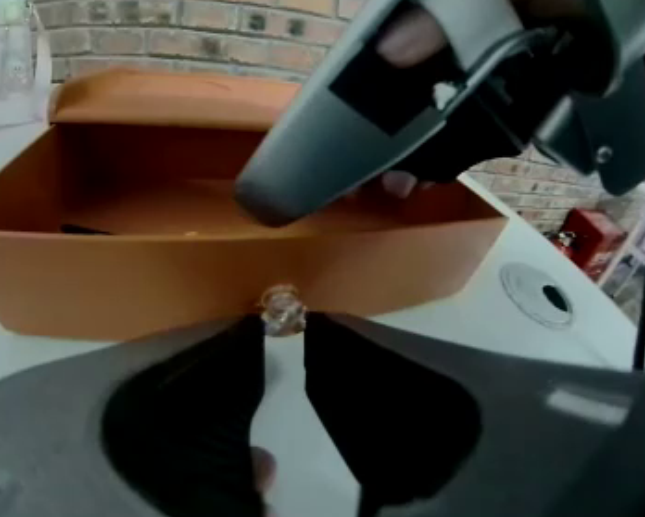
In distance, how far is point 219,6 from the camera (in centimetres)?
35.1

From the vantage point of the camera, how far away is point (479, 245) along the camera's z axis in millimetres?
146

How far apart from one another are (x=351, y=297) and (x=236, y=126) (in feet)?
0.376

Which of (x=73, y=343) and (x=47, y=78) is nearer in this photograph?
(x=73, y=343)

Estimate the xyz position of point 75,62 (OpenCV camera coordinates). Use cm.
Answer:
(-49.7, -36.5, 33.4)

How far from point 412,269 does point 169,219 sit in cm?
15.2

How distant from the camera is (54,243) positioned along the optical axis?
0.066 m

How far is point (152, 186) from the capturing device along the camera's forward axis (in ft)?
0.610

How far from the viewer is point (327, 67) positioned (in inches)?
2.03

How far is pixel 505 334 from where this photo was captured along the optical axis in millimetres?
162

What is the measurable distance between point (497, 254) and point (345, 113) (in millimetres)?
218

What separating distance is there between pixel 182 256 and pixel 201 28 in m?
0.539

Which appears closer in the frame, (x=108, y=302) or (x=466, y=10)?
(x=466, y=10)

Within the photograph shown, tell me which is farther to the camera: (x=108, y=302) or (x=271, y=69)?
(x=271, y=69)

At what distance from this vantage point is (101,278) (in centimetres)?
8.1

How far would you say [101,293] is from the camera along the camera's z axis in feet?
0.282

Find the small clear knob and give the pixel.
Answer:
[282,308]

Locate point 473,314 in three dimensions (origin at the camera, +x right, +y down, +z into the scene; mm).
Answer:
(92, 37, 170)
